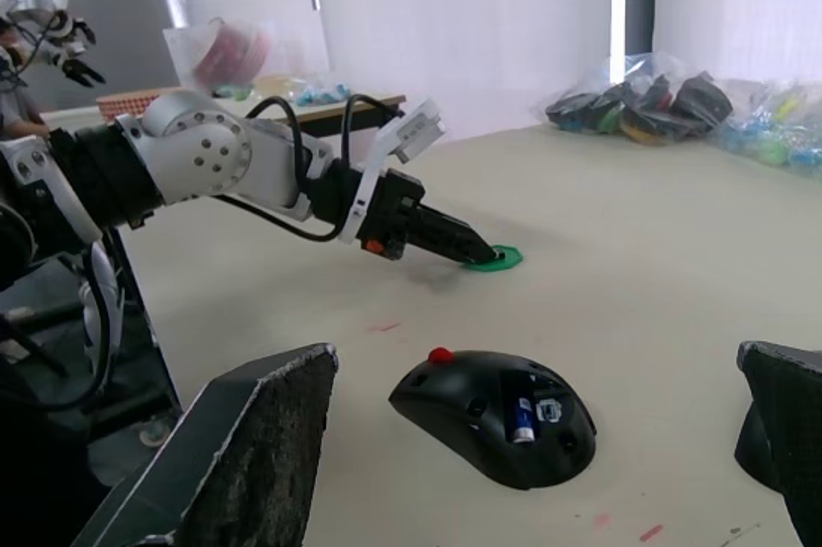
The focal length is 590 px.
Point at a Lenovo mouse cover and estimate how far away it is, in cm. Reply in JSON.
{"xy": [502, 411], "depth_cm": 26.5}
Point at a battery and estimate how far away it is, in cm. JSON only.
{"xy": [522, 435], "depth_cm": 25.5}
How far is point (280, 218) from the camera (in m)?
0.53
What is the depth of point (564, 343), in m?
0.35
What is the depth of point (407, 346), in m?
0.36
